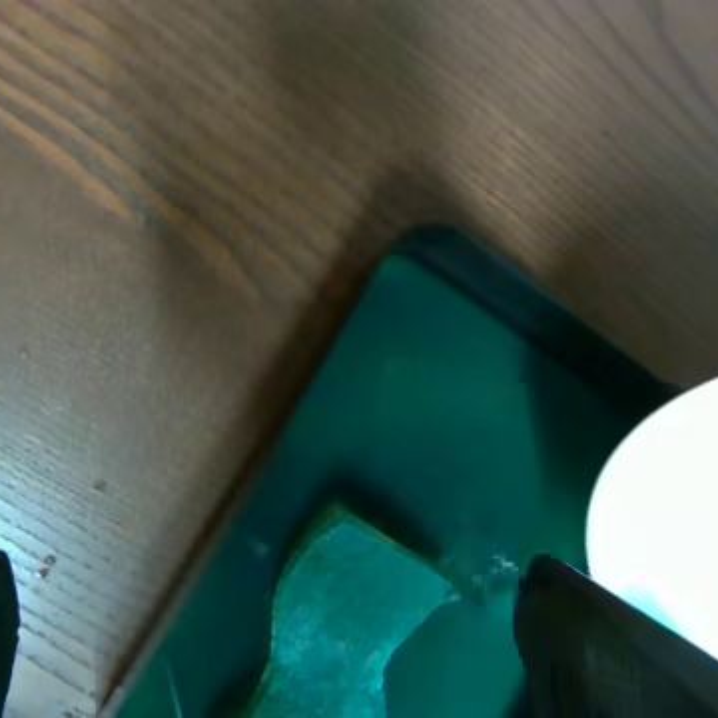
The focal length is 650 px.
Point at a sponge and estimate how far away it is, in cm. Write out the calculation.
Location: (354, 597)
Endpoints: (273, 598), (384, 669)
Apparent size = sqrt((384 - 273)^2 + (669 - 598)^2) = 132 px
True size: about 5.7 cm
Depth = focal length * true size / apparent size = 650 * 5.7 / 132 = 28.1 cm
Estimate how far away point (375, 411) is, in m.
0.298
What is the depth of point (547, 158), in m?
0.326
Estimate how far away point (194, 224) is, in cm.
28.3
